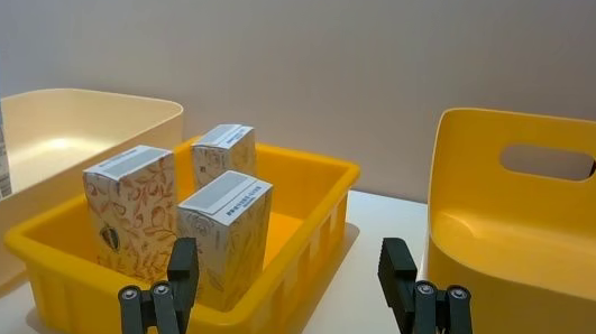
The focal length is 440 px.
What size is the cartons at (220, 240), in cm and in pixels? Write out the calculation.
Actual span ≈ 7.7 cm
Edges: (214, 287), (229, 171)
Span in pixels = √((229 − 214)² + (287 − 171)²) = 117 px
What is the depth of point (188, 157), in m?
0.450
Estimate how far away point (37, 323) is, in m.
0.311
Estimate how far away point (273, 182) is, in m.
0.448
